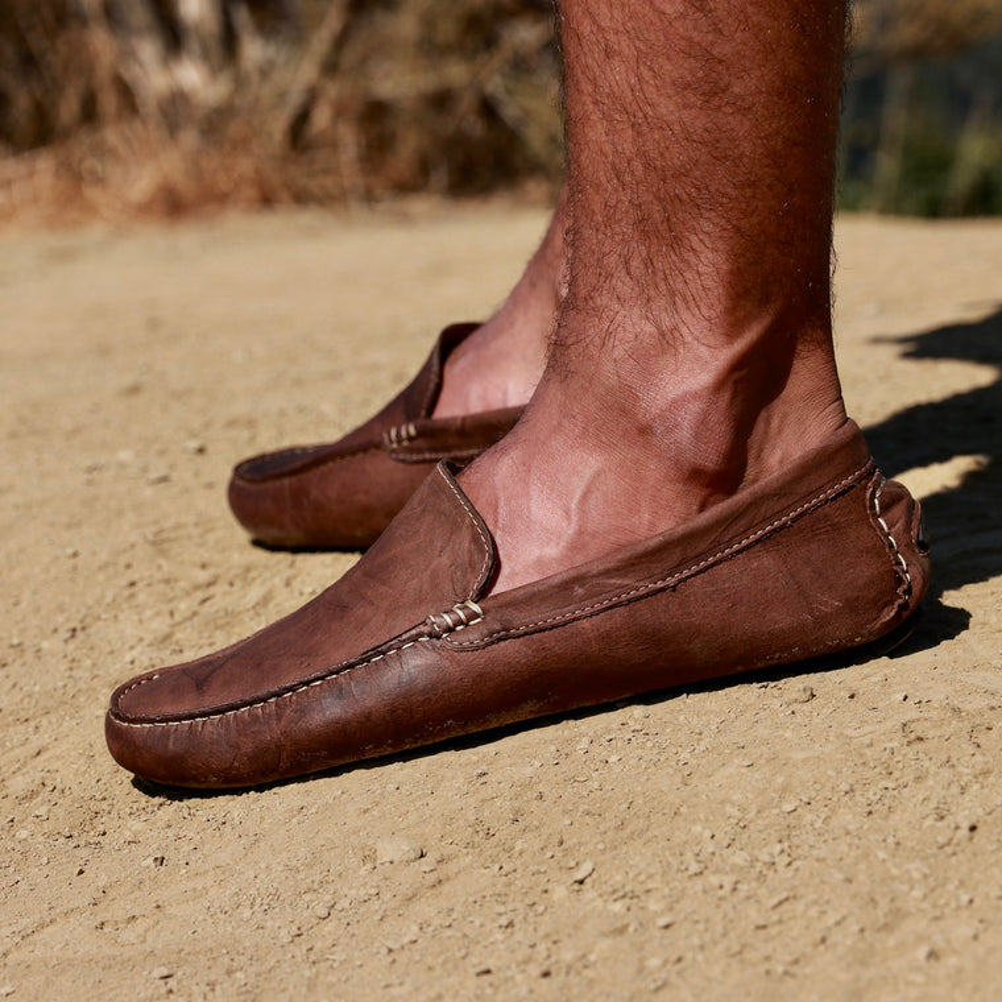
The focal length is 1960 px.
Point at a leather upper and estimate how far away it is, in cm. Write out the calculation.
Location: (535, 633)
Endpoints: (107, 732), (918, 528)
Size in the image = sqrt((918 - 107)**2 + (732 - 528)**2) = 836 px
True size ~ 28.5 cm
Distance from the camera = focal length * true size / size in the image = 1960 * 28.5 / 836 = 66.8 cm
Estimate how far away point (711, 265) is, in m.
0.647
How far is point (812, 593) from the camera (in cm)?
66.4
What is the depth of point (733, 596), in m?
0.660
